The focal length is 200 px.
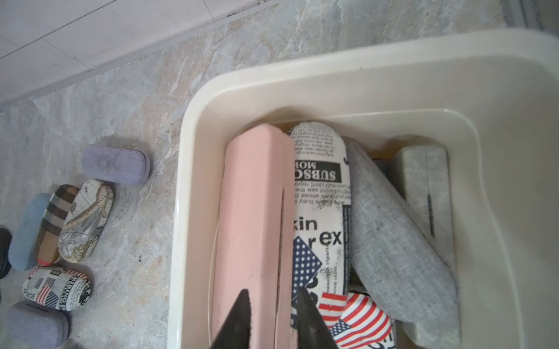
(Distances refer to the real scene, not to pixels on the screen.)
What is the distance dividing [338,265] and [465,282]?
0.334 ft

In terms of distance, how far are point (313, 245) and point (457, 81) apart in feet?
0.45

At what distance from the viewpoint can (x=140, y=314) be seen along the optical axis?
0.36 metres

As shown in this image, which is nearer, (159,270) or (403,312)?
(403,312)

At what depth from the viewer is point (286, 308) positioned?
13.6cm

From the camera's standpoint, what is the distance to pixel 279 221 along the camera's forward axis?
133 millimetres

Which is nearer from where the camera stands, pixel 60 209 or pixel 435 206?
pixel 435 206

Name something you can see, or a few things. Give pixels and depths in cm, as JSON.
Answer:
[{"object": "pink case", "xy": [254, 210], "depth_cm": 13.6}]

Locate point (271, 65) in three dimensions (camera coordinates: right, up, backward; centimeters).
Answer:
(0.1, 7.9, -13.9)

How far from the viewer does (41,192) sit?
472 millimetres

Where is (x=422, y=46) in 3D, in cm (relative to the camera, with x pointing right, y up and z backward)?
(8.9, 7.6, -11.5)

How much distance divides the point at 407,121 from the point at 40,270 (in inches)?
27.41

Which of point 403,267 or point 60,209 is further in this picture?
point 60,209

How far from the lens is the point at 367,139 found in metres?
0.21

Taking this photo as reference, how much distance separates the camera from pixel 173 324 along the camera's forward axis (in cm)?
14.3

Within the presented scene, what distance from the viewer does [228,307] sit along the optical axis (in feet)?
0.49

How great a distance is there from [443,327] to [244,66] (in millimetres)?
406

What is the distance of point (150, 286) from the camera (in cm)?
36.2
